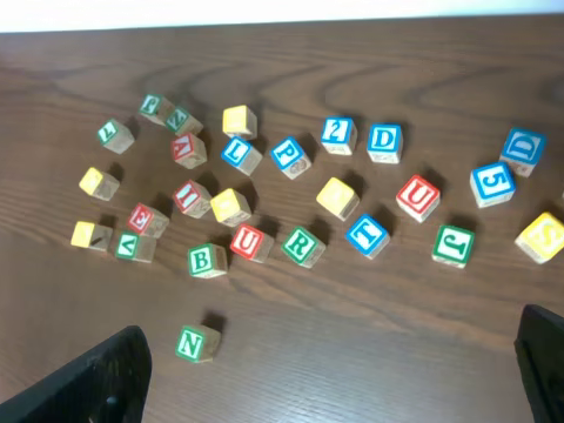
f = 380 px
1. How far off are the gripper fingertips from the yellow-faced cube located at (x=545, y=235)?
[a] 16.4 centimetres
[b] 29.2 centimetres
b
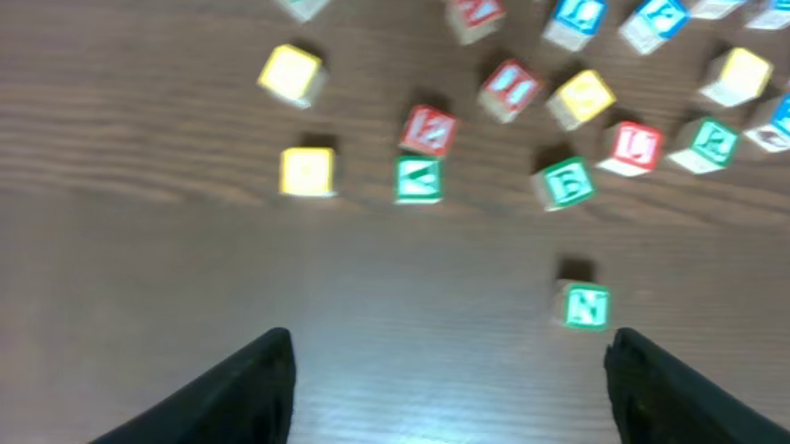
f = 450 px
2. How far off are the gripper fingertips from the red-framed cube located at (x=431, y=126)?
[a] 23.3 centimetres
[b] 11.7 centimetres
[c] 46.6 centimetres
a
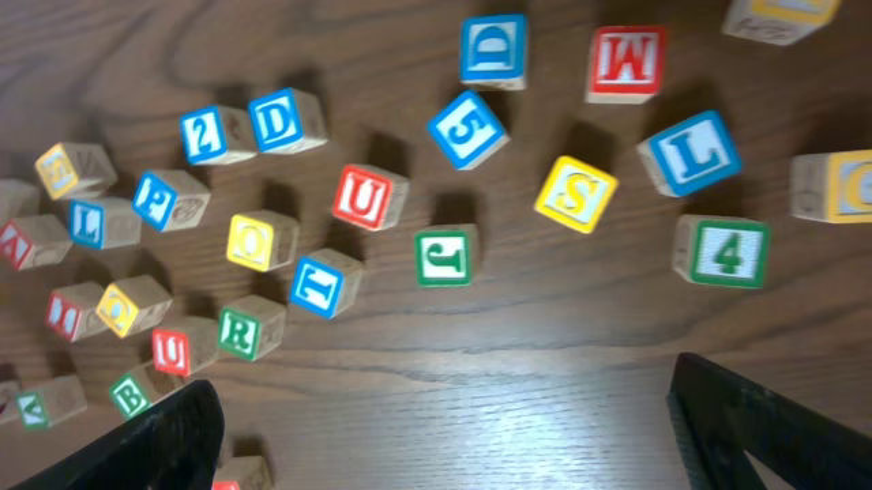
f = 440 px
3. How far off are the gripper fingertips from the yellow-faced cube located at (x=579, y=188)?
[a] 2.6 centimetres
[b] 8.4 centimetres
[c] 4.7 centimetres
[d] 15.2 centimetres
d
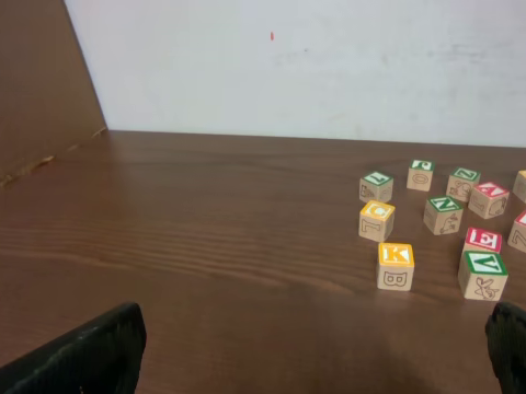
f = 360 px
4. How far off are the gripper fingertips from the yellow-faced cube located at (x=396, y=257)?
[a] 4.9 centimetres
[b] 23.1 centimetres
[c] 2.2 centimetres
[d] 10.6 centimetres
b
